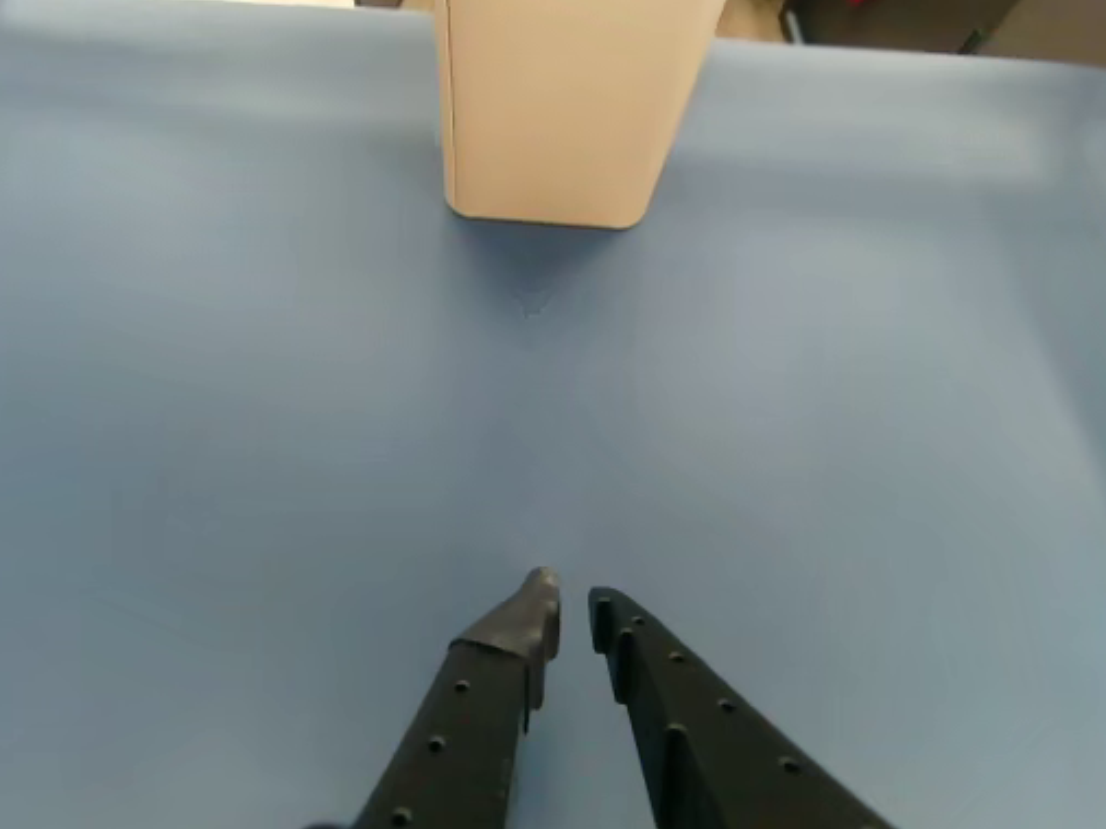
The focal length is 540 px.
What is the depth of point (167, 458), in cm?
16.1
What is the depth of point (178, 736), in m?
0.133
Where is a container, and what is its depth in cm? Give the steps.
Position in the image: (571, 86)
Opposite edges: (438, 48), (707, 48)
Size in pixels = 707 - 438 = 269 px
Real size: about 7.4 cm
Depth = focal length * real size / size in pixels = 540 * 7.4 / 269 = 14.9 cm
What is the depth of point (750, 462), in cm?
16.7
